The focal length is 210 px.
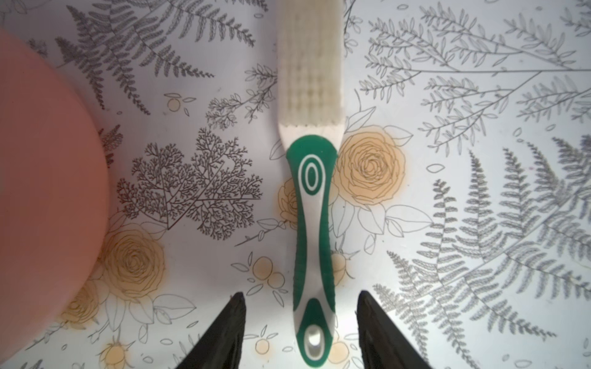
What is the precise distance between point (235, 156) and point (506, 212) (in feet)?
0.495

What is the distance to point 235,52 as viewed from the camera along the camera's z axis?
118mm

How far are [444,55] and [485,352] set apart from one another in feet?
0.504

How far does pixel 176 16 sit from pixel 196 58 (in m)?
0.025

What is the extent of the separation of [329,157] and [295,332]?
88mm

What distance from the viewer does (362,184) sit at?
11.5 centimetres

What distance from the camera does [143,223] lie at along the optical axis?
0.401 ft

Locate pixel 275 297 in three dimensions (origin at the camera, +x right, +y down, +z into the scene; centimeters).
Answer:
(-1.3, 6.1, 11.9)

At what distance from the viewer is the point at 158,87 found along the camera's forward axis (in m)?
0.121

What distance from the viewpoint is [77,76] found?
12.3 centimetres

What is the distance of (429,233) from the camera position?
0.114 meters

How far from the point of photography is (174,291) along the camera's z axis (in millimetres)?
122

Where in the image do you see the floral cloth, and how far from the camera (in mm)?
(479, 224), 112 mm

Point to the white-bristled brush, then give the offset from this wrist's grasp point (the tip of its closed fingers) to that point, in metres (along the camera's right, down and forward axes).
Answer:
(311, 197), offset (0.007, -0.044, 0.010)

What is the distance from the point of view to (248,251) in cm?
11.9

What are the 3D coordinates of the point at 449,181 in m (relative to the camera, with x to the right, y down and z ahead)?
(0.082, -0.001, 0.113)
